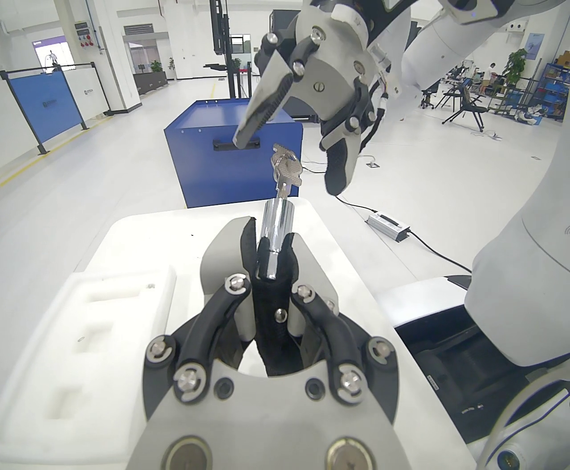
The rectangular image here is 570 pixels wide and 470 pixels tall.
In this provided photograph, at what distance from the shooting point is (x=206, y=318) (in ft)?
0.258

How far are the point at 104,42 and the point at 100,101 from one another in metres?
1.185

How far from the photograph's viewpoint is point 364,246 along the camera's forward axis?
1.393m

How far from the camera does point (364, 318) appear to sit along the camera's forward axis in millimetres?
370

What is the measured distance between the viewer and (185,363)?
0.063m

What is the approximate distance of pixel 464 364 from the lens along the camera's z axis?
56.9cm

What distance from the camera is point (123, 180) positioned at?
2191mm

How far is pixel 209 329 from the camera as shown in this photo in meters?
0.075

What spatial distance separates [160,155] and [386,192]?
270.5 centimetres

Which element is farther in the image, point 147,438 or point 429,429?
point 429,429

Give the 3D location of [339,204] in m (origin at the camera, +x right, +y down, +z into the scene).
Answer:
(0.570, -0.293, 1.802)

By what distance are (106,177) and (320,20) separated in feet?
9.326

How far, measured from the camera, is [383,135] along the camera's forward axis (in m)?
3.293

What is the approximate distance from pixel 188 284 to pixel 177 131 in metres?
0.445

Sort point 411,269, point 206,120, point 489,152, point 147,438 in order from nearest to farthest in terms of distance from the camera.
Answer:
point 147,438 → point 206,120 → point 411,269 → point 489,152

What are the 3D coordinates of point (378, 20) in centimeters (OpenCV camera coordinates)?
(8.4, -17.3, 15.5)

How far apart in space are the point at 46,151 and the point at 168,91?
4131mm

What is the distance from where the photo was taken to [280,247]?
0.119m

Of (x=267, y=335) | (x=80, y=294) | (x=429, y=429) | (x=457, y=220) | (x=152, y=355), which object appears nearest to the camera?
(x=152, y=355)

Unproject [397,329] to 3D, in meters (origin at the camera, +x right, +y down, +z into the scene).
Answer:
(0.372, 0.270, 0.622)

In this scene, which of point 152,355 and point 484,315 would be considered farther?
point 484,315

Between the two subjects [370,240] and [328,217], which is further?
[328,217]

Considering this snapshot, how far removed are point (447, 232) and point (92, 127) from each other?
5.994 meters
